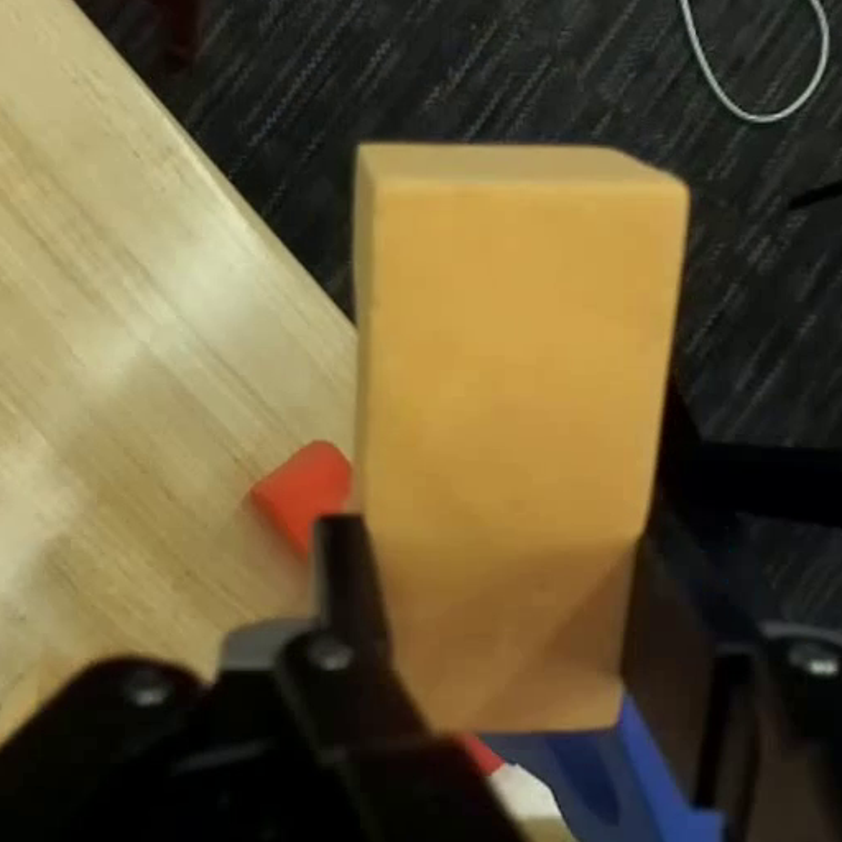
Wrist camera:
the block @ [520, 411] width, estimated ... 4.0 cm
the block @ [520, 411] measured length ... 8.2 cm
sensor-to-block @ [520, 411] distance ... 15.8 cm
